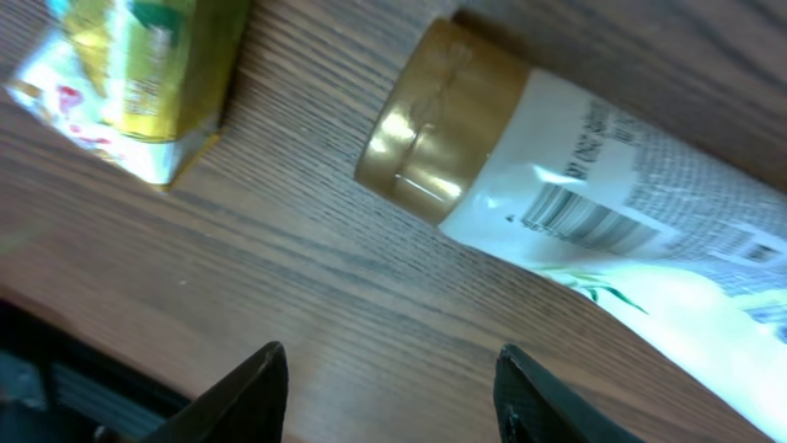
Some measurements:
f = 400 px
Carrying the long packet near 121,79 to the gold cap near 449,108 means a horizontal move to the right in the frame.
best vertical move in the frame to get away from the gold cap near 449,108: down
The vertical direction in the image that takes the gripper toward the long packet near 121,79 is up.
